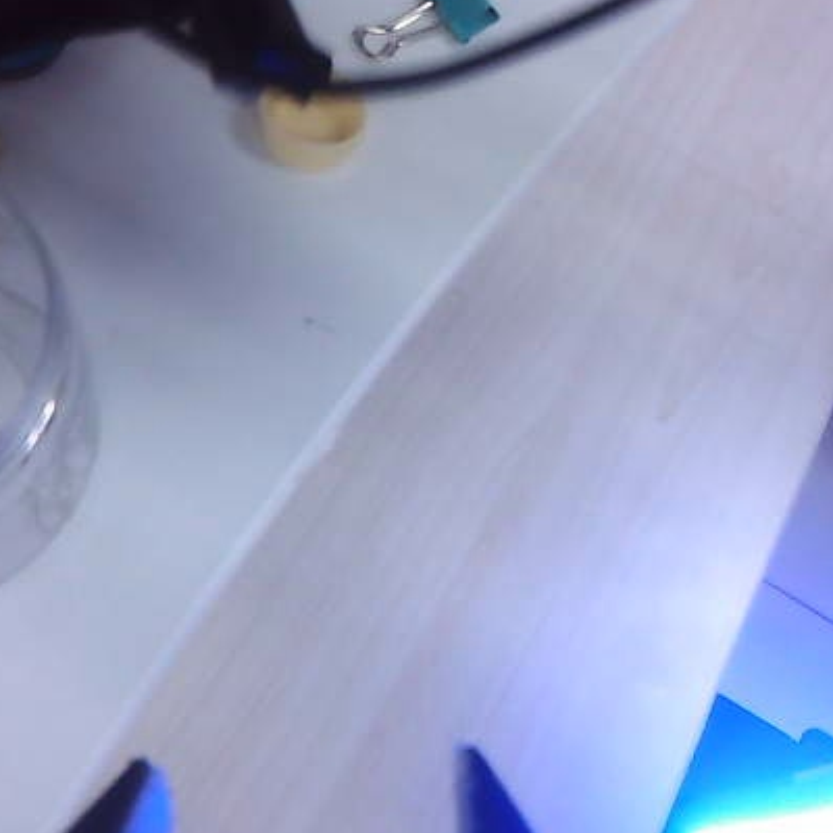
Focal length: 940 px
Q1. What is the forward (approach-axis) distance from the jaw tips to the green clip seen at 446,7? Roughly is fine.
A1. Roughly 28 cm.

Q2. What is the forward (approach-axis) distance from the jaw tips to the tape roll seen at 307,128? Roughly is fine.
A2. Roughly 24 cm.

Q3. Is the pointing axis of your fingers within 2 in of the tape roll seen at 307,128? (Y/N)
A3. Y.

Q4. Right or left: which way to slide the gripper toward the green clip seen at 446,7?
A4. Confirmed: right.

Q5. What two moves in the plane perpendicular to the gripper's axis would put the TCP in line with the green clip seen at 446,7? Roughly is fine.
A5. Shift 2 cm to the right and 4 cm up.

